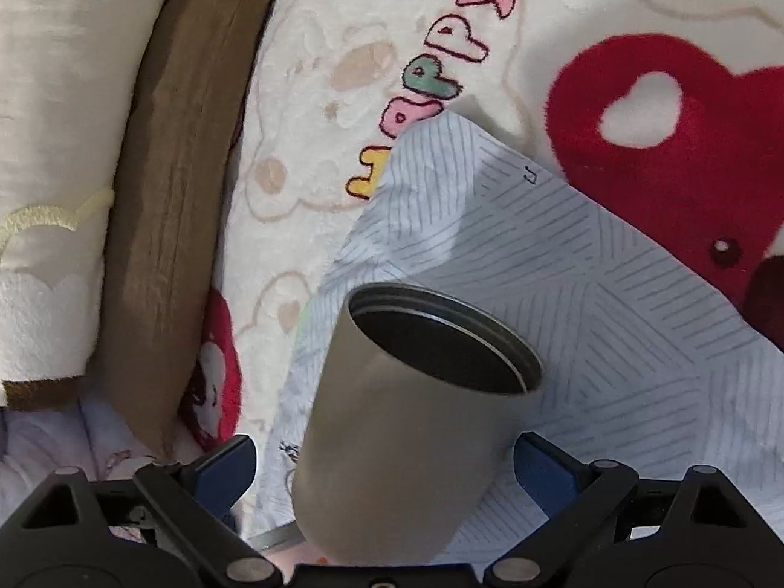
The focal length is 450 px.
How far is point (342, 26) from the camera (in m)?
0.240
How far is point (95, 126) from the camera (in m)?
0.249
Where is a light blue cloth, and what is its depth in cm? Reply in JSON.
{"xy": [661, 381], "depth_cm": 14.1}
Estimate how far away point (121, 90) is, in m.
0.253
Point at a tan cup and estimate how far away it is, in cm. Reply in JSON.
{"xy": [427, 389], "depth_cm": 11.0}
